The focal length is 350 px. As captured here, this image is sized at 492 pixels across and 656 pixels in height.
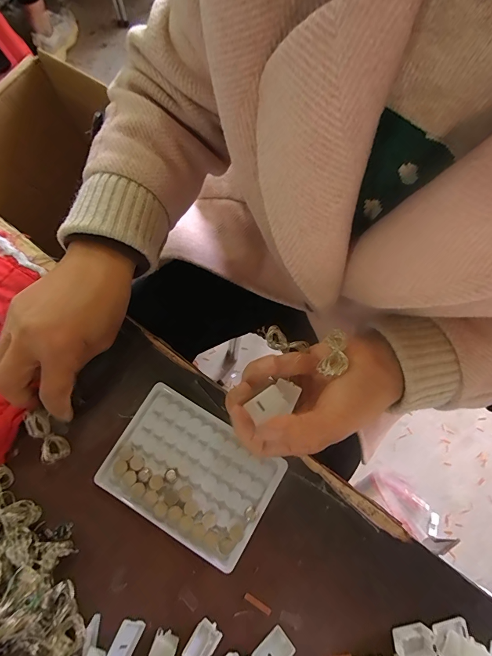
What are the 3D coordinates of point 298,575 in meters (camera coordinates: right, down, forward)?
(0.041, 0.194, 0.274)

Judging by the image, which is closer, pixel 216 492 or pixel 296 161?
pixel 296 161

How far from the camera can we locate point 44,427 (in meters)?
0.285

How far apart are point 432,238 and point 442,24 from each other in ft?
0.316

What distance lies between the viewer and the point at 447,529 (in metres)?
0.924

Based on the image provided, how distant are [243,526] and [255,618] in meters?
0.065

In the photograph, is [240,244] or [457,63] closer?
[457,63]

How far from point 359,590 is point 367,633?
2.8 centimetres

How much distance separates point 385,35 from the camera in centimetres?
15.4

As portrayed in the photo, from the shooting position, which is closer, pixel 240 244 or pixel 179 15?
pixel 179 15

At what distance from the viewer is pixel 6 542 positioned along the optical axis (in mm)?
247

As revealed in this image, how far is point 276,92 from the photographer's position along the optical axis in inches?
7.61

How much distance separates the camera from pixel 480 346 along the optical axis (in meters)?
0.260

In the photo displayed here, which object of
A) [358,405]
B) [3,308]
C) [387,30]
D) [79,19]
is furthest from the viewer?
[79,19]

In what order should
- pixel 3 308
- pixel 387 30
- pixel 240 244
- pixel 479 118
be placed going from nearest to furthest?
pixel 387 30, pixel 479 118, pixel 3 308, pixel 240 244

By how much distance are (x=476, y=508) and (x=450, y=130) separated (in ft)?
3.511

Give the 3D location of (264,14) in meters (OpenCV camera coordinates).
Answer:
(0.010, -0.169, 0.187)

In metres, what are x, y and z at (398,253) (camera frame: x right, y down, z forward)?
(0.095, -0.047, 0.219)

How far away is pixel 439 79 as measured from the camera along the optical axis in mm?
169

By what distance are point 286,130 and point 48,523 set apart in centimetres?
33.4

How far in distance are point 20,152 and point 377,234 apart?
0.816 metres

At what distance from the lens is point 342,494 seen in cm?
28.6

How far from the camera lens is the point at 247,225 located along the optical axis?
0.446 m
